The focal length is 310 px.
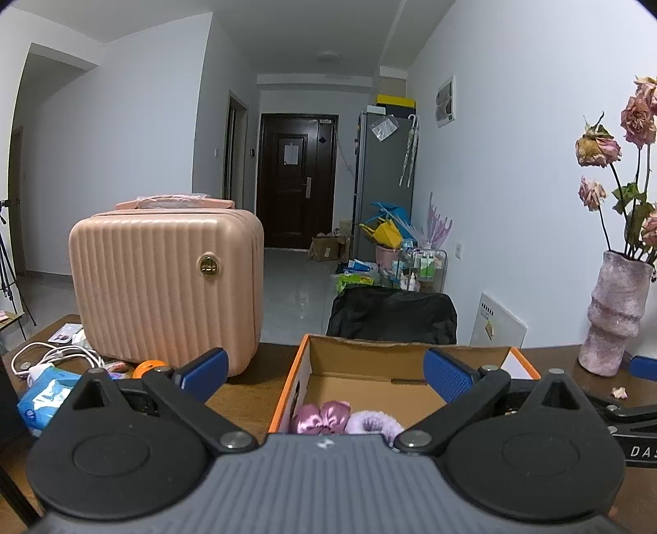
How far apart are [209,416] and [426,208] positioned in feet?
8.41

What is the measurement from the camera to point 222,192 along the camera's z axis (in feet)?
10.59

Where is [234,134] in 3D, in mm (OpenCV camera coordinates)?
(-1185, -1809, 3533)

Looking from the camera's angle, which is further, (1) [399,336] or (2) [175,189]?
(2) [175,189]

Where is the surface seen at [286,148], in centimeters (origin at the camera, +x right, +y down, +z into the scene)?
(-61.6, -192.2, 437.5)

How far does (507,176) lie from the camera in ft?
3.90

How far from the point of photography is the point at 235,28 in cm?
230.1

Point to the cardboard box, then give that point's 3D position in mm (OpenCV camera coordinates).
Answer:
(410, 353), at (124, 116, 432)

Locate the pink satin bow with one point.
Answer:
[322,417]

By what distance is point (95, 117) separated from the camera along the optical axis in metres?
2.11

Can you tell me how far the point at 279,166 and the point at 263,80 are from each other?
1395mm

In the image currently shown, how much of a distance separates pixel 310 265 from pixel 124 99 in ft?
9.85

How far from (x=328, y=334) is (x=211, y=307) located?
793 mm

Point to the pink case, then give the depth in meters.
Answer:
(164,287), 0.365 meters

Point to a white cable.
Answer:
(53,355)

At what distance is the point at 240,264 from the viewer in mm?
368

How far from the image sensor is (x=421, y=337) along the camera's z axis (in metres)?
1.17

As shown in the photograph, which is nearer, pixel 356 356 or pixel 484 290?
pixel 356 356

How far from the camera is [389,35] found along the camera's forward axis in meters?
2.28

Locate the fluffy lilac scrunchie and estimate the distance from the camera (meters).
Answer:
(373, 423), 0.289 meters

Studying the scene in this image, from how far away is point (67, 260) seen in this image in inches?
98.98

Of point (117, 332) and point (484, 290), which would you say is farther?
point (484, 290)
